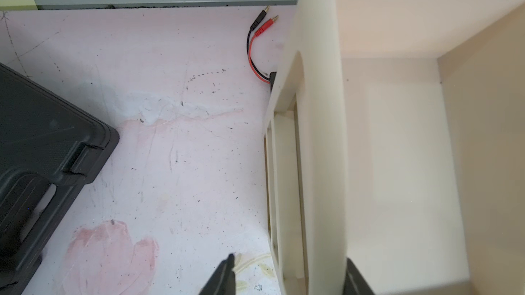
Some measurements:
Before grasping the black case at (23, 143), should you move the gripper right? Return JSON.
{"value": false}
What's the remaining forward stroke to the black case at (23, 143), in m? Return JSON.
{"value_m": 0.159}
